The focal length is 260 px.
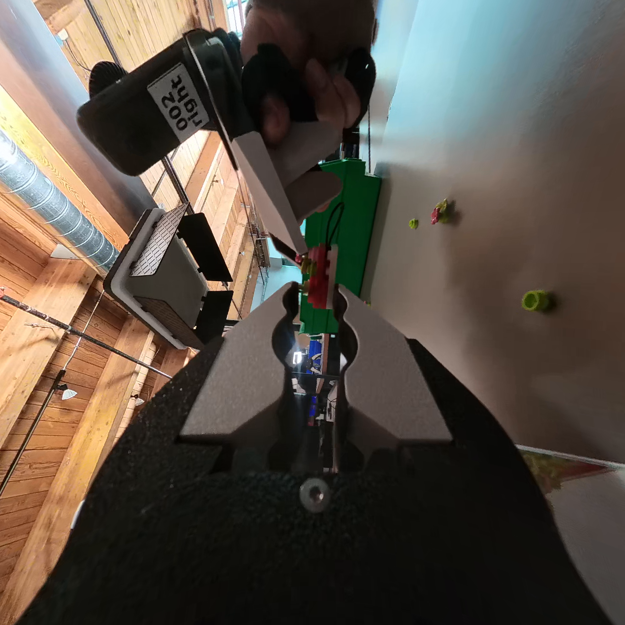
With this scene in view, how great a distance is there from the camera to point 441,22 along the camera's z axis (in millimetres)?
206

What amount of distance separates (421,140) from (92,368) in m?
4.053

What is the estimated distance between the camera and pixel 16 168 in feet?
4.838

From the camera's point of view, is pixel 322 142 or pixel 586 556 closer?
pixel 586 556

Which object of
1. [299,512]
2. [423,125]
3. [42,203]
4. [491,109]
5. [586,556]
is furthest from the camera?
[42,203]

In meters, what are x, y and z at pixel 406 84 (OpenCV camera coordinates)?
(0.105, -0.253, 0.291)

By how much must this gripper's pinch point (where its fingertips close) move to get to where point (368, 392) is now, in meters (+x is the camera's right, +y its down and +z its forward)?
(0.016, 0.038, -0.078)

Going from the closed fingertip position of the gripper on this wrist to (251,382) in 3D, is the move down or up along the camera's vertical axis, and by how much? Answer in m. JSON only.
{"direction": "down", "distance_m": 0.036}

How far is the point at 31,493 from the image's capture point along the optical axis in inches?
100.65

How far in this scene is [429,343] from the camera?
0.170 m

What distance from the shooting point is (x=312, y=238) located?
15.82 inches

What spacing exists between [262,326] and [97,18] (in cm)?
379.8

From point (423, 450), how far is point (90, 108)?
251mm

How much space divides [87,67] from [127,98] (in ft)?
13.383

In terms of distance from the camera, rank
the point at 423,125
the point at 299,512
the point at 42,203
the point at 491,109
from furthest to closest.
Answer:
the point at 42,203
the point at 423,125
the point at 491,109
the point at 299,512

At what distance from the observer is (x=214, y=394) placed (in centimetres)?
7.3

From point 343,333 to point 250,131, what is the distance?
10.9 cm

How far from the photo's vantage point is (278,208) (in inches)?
5.07

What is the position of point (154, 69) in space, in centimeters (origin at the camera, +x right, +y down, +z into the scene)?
(-10.2, -15.7, 16.9)

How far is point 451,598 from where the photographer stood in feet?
0.126

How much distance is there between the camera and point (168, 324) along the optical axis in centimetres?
53.1

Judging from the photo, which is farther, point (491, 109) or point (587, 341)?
point (491, 109)

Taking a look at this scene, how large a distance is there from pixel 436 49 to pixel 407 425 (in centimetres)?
29.3

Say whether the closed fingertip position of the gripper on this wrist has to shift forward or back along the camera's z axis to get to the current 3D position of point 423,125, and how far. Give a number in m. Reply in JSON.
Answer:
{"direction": "forward", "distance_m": 0.071}

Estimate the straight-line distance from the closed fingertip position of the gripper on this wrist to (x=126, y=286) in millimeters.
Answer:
436

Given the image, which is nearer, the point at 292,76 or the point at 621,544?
the point at 621,544

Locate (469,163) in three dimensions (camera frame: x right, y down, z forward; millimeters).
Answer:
(86, -81, 143)
